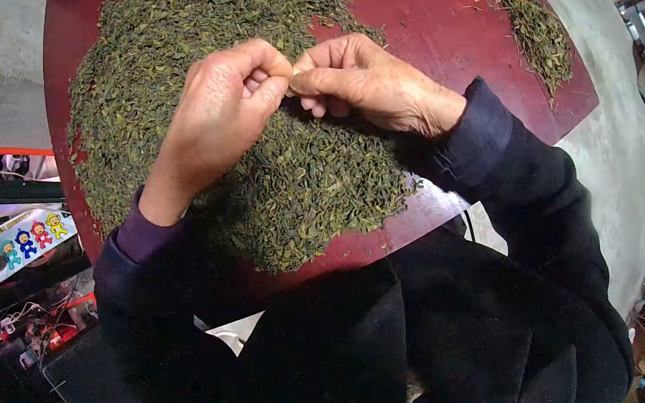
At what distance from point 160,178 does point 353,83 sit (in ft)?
0.472

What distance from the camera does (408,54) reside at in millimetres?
256

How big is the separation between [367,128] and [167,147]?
18.8 cm

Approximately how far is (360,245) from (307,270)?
2.48 inches

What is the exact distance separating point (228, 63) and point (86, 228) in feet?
1.203

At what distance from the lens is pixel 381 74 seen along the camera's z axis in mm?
167

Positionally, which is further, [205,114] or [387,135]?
[387,135]

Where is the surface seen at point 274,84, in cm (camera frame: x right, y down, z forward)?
(-3.5, -8.7, 18.5)

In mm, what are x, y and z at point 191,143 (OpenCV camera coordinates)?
(-77, -34, 142)

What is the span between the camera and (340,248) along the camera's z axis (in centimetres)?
28.4

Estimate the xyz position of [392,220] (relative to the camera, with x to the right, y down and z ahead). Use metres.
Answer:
(0.074, 0.021, 0.277)

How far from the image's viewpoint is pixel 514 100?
0.826ft

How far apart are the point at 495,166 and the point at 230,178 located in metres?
0.243

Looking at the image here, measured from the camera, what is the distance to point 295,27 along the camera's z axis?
0.251m

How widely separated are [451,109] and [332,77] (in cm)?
9.2

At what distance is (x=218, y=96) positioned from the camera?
142 millimetres

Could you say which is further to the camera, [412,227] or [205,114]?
[412,227]

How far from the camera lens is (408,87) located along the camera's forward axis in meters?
0.166

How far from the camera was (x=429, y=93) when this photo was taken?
0.170m

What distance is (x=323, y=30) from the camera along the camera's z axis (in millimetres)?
257

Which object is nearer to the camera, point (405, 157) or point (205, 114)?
point (205, 114)
